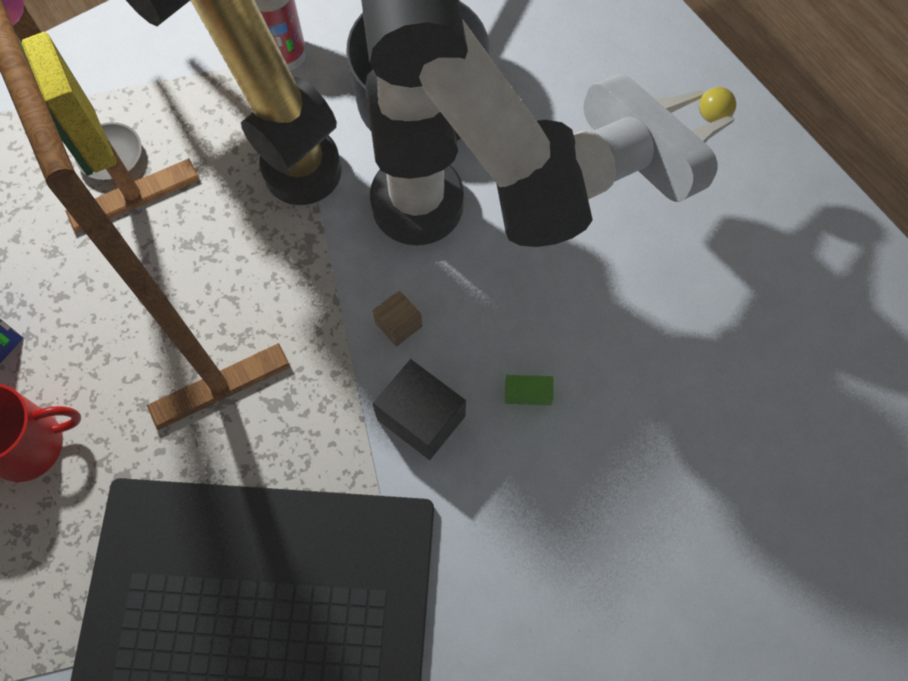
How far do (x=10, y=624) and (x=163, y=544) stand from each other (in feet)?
0.563

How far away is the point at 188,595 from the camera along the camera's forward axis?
0.944m

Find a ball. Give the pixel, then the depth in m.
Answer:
(717, 104), 0.995 m

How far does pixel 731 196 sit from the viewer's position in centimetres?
112.7

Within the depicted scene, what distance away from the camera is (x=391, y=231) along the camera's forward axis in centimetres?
108.4

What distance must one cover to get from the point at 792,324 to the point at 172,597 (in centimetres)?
74.6

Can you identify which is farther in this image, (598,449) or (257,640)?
(598,449)

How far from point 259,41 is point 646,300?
51.3 centimetres

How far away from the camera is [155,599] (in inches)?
37.08

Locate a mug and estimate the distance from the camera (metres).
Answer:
[33, 437], 0.947 metres

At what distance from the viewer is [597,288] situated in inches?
42.61

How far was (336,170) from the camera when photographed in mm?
1104

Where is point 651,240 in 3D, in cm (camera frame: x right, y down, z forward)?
(23.7, -12.0, 110.5)

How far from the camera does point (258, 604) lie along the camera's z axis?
3.083 feet

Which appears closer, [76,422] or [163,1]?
[163,1]

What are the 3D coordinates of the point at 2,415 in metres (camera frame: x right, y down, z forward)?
(-0.496, 0.082, 1.013)

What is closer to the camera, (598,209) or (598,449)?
(598,449)

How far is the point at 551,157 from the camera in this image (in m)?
0.863

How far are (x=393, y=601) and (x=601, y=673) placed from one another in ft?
0.731
